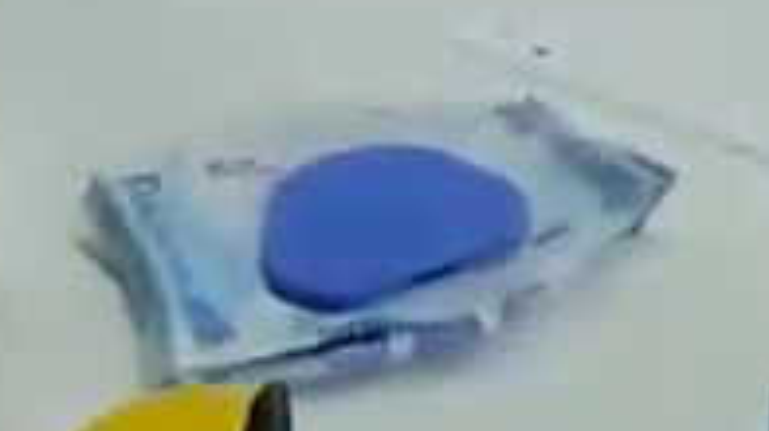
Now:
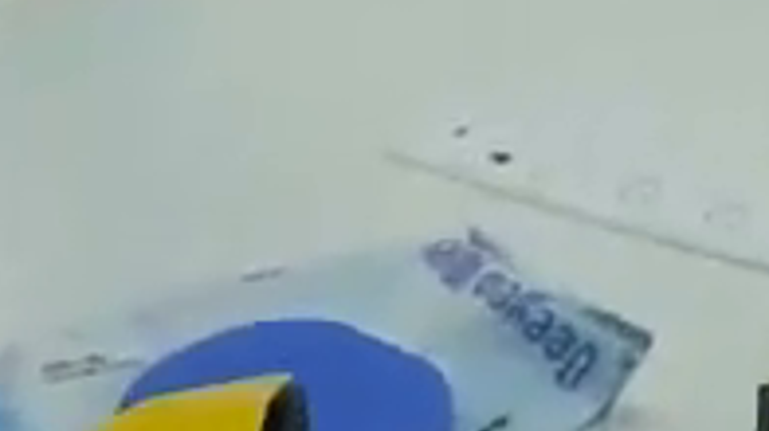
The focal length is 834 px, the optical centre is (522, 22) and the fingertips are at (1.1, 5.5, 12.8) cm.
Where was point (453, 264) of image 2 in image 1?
[519, 118]
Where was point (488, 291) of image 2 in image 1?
[549, 138]
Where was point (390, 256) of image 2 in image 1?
[472, 107]
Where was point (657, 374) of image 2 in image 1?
[676, 211]
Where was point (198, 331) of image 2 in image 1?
[329, 147]
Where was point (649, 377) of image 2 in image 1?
[671, 210]
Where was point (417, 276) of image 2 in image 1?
[494, 124]
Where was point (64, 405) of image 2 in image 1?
[226, 201]
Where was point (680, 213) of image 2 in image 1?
[688, 110]
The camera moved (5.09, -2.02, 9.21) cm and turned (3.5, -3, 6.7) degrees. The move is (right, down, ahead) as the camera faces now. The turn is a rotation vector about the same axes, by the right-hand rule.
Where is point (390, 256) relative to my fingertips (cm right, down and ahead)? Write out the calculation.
Match in image 1: (472, 107)
Lens distortion: small
Corrected for the turn = (472, 107) rotated by (-3.5, 3, -6.7) degrees = (529, 161)
Disparity in x = 529 - 390 = 139 px
Pixels from centre = 529 - 522 = 7 px
Depth = (focal length * move right - pixels from centre * move ahead) / disparity = (834 * 5.09 - 7 * 9.21) / 139 = (4245.06 - 64.47) / 139 = 4180.59 / 139 = 30.1 cm
Right of the camera: about -4.9 cm
Down from the camera: about 8.8 cm
Offset = (right, down, depth) - fingertips = (-4.9, 8.8, 30.1) - (1.1, 5.5, 12.8) = (-6.0, 3.3, 17.3) cm
Between the fingers? no
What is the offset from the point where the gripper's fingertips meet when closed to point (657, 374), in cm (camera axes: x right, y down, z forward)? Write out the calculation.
Match in image 1: (676, 211)
Lens distortion: too large to triangulate
Depth: about 26.1 cm
Right of the camera: about 4.5 cm
Down from the camera: about 11.9 cm
Offset = (right, down, depth) - fingertips = (4.5, 11.9, 26.1) - (1.1, 5.5, 12.8) = (3.4, 6.4, 13.3) cm
Between the fingers? no
